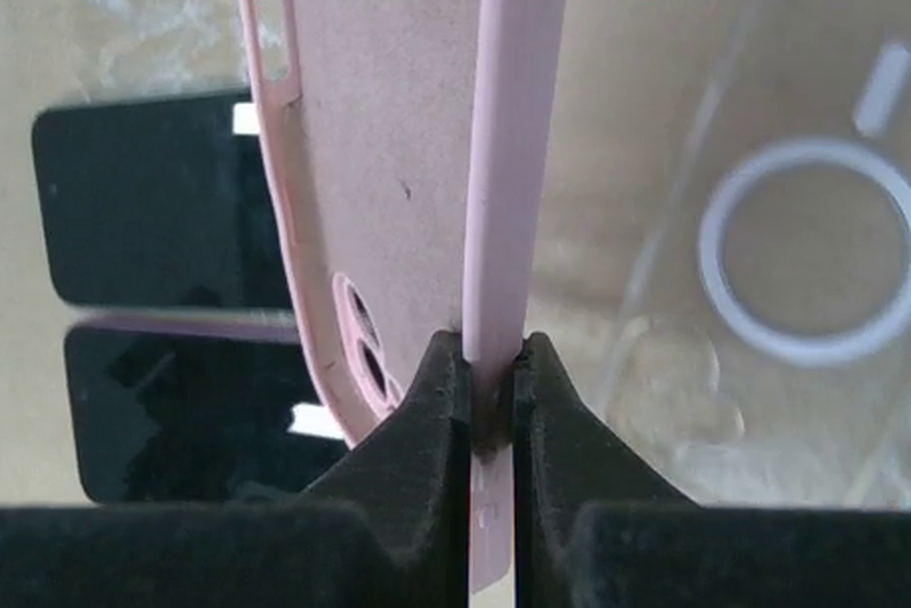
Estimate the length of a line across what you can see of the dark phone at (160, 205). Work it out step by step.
Physical size ≈ 6.7 cm
Opposite edges: (150, 101), (170, 307)
Size in pixels = √((170 − 150)² + (307 − 101)²) = 207 px
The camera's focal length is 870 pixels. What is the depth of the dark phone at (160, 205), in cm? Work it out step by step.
Depth = focal length × physical size / size in pixels = 870 × 6.7 / 207 = 28.2 cm
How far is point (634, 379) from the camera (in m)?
0.24
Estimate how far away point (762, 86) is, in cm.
21.3
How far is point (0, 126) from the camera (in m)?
0.32
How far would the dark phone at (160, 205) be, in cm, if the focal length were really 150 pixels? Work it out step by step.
Depth = focal length × physical size / size in pixels = 150 × 6.7 / 207 = 4.9 cm
